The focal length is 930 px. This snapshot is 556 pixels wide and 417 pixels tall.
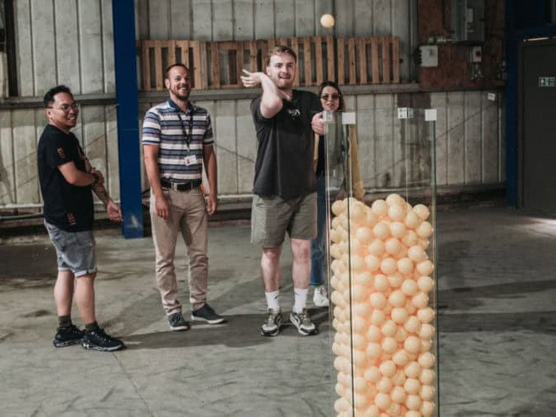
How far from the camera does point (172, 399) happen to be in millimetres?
5257

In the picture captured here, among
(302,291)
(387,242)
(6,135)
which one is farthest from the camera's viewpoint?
(6,135)

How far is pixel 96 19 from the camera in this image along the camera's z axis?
1125cm

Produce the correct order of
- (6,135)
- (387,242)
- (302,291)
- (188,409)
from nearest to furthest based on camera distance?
(387,242)
(188,409)
(302,291)
(6,135)

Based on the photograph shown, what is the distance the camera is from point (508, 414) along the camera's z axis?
4868 mm

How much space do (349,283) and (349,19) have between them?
880 centimetres

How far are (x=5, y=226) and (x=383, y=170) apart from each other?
8.07 metres

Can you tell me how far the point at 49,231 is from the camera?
6.09 meters

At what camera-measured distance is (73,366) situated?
591cm

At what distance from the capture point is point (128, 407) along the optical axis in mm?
5131

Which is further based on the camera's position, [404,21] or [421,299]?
[404,21]

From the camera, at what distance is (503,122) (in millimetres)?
12980

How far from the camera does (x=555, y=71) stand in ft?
37.8

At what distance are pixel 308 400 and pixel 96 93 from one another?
7006mm

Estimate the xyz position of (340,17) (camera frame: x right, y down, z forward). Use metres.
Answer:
(0.83, -2.51, 12.24)

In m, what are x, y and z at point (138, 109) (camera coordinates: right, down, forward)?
(-1.65, -1.17, 10.93)

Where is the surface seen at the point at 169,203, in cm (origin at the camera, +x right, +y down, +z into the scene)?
(-77, -4, 659)

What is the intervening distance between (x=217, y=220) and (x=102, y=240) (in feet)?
5.30

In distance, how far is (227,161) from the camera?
39.1ft

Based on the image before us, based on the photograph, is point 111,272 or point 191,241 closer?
point 191,241

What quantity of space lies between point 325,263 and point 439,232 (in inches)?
134

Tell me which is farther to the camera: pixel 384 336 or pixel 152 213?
pixel 152 213

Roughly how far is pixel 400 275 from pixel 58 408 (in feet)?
7.40
